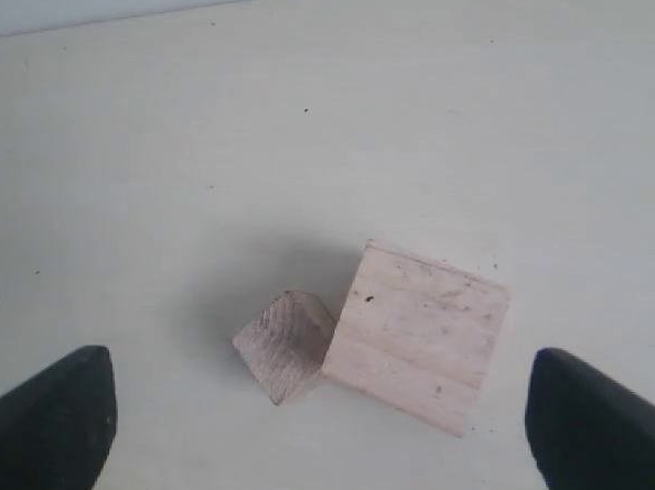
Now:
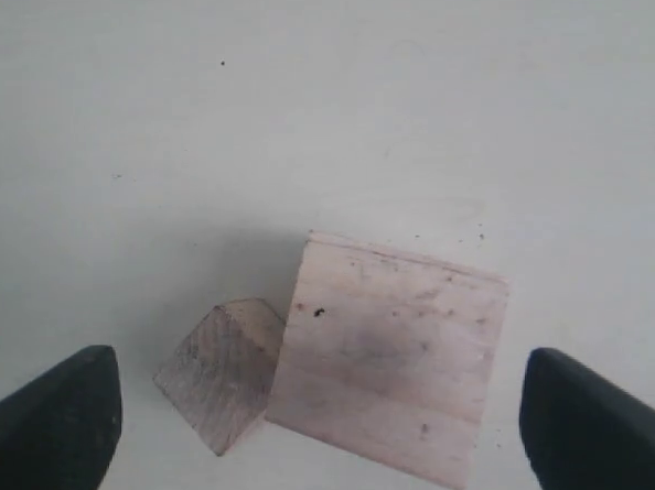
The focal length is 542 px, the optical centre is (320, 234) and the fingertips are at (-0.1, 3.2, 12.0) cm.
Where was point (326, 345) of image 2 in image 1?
[372, 323]
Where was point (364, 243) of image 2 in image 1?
[408, 253]
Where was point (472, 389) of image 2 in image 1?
[477, 364]
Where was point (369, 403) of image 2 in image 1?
[400, 368]
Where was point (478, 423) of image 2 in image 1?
[478, 389]
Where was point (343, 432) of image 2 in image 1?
[378, 387]
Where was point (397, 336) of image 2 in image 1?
[425, 322]
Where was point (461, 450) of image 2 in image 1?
[463, 407]
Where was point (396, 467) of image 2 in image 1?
[413, 415]
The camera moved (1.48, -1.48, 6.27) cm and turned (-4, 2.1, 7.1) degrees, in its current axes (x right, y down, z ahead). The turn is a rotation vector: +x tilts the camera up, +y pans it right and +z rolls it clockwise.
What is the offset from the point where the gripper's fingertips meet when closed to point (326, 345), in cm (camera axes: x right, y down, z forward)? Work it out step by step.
Match in image 1: (372, 323)
Lens distortion: small
Corrected for the turn = (372, 323) rotated by (4, -2.1, -7.1) degrees = (360, 279)
Shift in y = 279 - 345 = -66 px
Pixels from centre = 279 - 234 = 45 px
Depth = (focal length * move down - pixels from centre * move ahead) / shift = (542 * (-1.48) - 45 * 6.27) / (-66) = (-802.16 - 282.15) / (-66) = -1084.31 / (-66) = 16.4 cm
Right of the camera = (x - centre x) * depth / focal length = (326 - 320) * 16.4 / 542 = 0.2 cm
Down from the camera = (y - centre y) * depth / focal length = (345 - 234) * 16.4 / 542 = 3.4 cm
Offset = (right, down, depth) - fingertips = (0.2, 3.4, 16.4) - (-0.1, 3.2, 12.0) = (0.3, 0.2, 4.4) cm
Would the fingertips close on that exact spot? no
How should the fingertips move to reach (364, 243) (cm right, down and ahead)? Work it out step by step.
Match in image 1: (408, 253)
Lens distortion: small
Corrected for the turn = (408, 253) rotated by (4, -2.1, -7.1) degrees = (387, 205)
Shift in y = 205 - 243 = -38 px
Pixels from centre = 205 - 234 = -29 px
Depth = (focal length * move down - pixels from centre * move ahead) / shift = (542 * (-1.48) - (-29) * 6.27) / (-38) = (-802.16 - (-181.83)) / (-38) = -620.33 / (-38) = 16.3 cm
Right of the camera = (x - centre x) * depth / focal length = (364 - 320) * 16.3 / 542 = 1.3 cm
Down from the camera = (y - centre y) * depth / focal length = (243 - 234) * 16.3 / 542 = 0.3 cm
Offset = (right, down, depth) - fingertips = (1.3, 0.3, 16.3) - (-0.1, 3.2, 12.0) = (1.4, -2.9, 4.3) cm
Would the fingertips close on that exact spot? no
